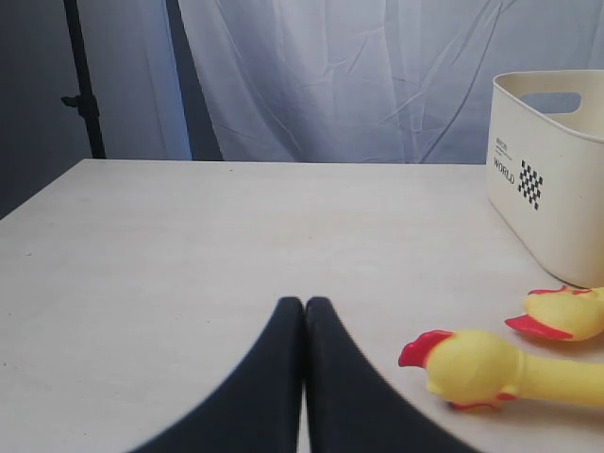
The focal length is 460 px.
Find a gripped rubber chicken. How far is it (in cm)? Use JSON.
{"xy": [475, 368], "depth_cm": 29.4}
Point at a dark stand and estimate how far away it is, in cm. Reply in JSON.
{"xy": [85, 101], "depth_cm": 77.1}
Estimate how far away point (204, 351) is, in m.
0.375
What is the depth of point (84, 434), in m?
0.314
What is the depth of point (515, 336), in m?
0.379
